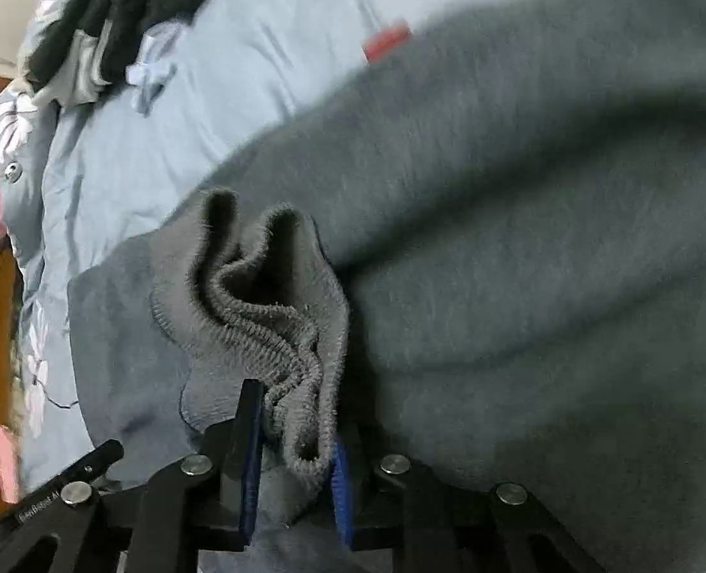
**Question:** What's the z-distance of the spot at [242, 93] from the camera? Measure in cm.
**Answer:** 19.6 cm

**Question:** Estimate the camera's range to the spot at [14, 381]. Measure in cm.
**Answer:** 73.5 cm

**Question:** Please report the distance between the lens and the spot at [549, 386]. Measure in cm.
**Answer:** 9.1 cm

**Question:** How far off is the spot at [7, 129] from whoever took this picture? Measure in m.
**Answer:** 0.408 m

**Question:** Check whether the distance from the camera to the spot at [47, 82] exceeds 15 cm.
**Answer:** Yes

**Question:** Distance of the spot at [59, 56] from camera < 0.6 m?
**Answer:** Yes

